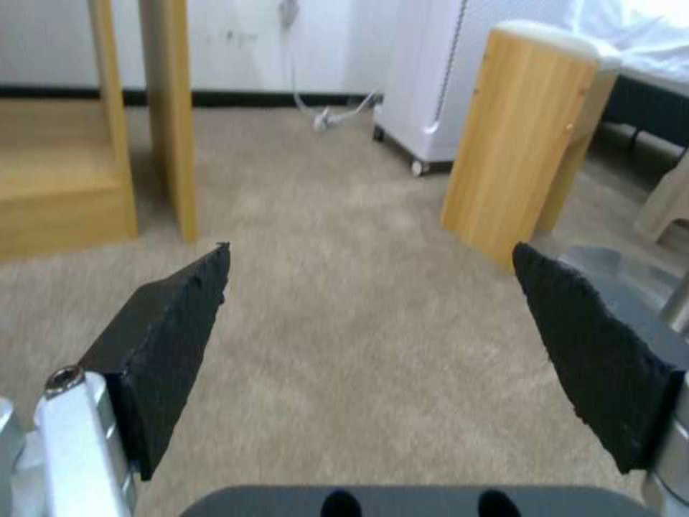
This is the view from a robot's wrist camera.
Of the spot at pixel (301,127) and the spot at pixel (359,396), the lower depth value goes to the spot at pixel (359,396).
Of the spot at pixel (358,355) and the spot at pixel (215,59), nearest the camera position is the spot at pixel (358,355).
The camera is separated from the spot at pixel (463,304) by 801 mm.
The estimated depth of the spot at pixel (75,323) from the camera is 540 mm.
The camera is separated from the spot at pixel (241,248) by 758 mm.
